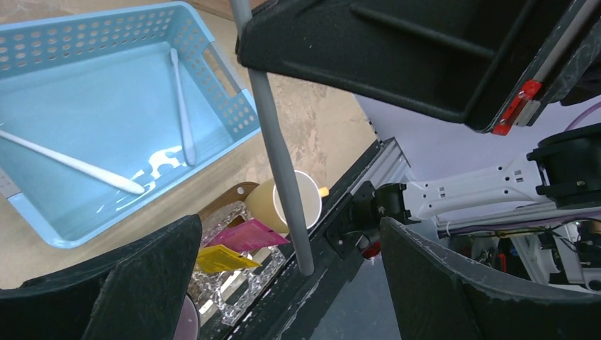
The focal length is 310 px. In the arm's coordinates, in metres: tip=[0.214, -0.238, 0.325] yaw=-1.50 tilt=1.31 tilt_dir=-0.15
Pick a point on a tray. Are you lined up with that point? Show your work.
Tray: pixel (88, 95)
Going straight down, the gripper lands at: (136, 265)
Offset right in the picture ≈ -0.099 m
Offset up in the picture ≈ 0.204 m
Picture right, in the arm's axes = (cos(yaw), sin(yaw)) = (cos(-1.50), sin(-1.50)) = (0.071, -0.997)
Picture up, in the arm's axes = (-sin(yaw), cos(yaw)) = (0.997, 0.071)
Move = offset right * picture right + offset up * picture up = -0.099 * (0.071, -0.997) + 0.204 * (0.997, 0.071) = (0.196, 0.113) m
Goal = tip + move = (0.214, -0.238) + (0.196, 0.113) = (0.410, -0.125) m
Length of the move = sqrt(0.196^2 + 0.113^2) = 0.226 m
Lined up (within 0.02 m)? 0.226 >= 0.02, so no
